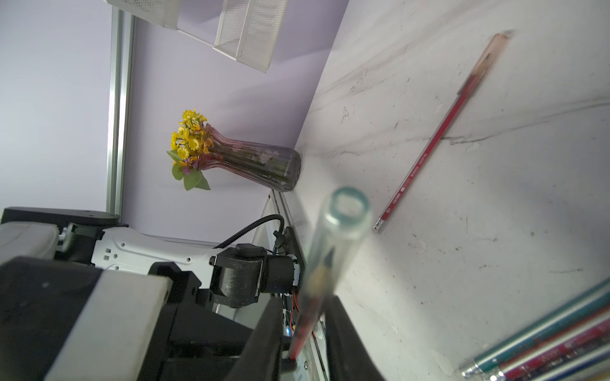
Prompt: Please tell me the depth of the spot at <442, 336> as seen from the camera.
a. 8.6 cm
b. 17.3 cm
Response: b

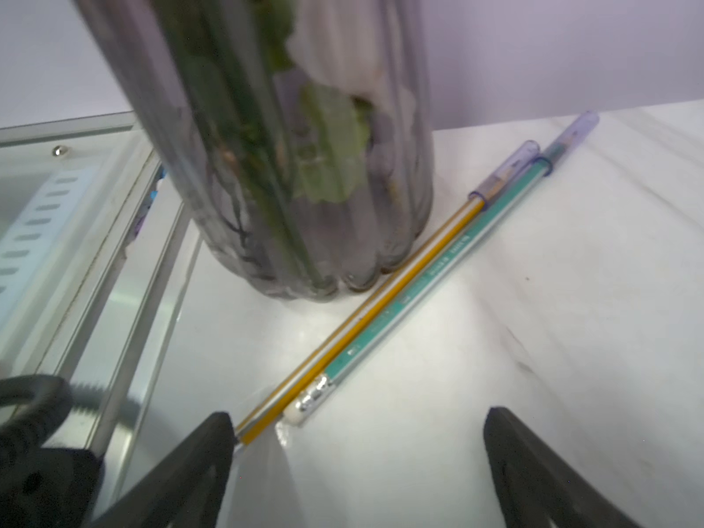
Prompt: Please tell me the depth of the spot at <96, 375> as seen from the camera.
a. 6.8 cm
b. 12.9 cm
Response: b

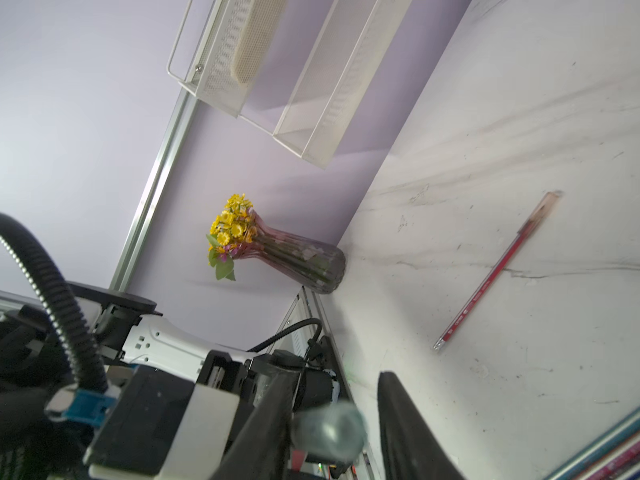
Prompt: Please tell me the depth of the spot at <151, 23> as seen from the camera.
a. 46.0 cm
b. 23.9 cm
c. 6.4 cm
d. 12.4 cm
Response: a

